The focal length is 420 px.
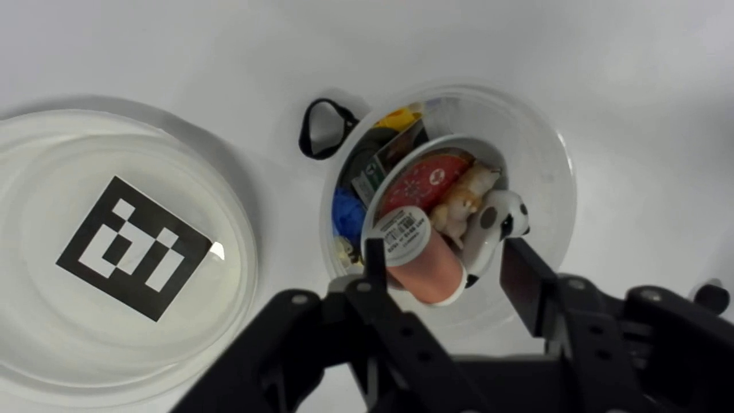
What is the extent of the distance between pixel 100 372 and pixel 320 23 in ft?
0.700

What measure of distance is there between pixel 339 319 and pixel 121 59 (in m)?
0.168

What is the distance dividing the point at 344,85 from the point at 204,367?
0.169 m

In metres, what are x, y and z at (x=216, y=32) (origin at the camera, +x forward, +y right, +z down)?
(0.205, -0.075, -0.086)

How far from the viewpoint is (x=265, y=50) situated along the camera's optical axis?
21.2cm

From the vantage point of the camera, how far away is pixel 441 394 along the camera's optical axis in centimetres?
7.5

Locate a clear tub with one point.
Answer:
[535, 154]

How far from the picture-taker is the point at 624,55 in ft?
0.874

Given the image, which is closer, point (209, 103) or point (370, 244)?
point (370, 244)

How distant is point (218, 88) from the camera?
0.210 m

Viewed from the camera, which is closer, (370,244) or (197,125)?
(370,244)

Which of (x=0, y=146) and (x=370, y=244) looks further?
(x=0, y=146)

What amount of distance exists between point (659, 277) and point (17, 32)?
41.5 cm

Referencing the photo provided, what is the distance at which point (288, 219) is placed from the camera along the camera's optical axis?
0.234 meters

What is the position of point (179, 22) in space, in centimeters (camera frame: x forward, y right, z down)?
(20.0, -9.0, -8.9)

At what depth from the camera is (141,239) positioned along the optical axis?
0.206 meters

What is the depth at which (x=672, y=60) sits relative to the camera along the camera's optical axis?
0.276 metres

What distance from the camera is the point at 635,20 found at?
0.263m
